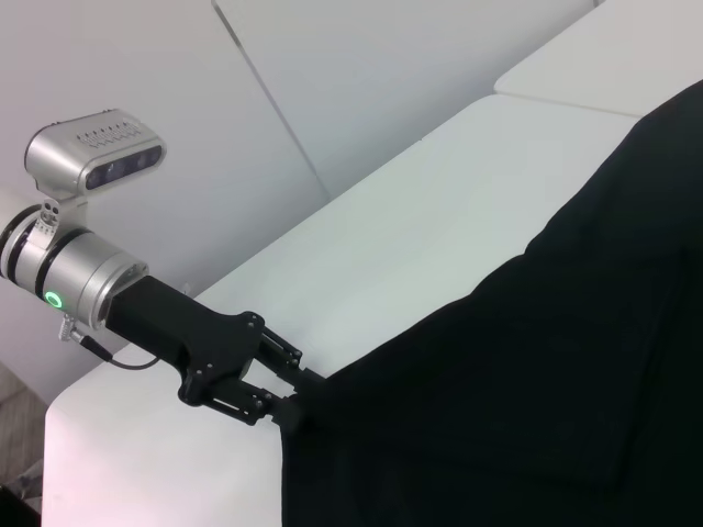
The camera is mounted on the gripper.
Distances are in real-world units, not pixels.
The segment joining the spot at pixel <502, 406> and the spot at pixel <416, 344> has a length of 90 mm.
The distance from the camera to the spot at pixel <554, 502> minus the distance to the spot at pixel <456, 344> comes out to -116 mm.
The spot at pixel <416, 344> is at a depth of 460 mm.
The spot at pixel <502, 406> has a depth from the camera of 385 mm.
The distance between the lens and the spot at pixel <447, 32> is 741 mm.
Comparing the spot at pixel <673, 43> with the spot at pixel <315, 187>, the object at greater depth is the spot at pixel <315, 187>.
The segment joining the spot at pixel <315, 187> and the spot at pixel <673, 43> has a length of 389 mm.
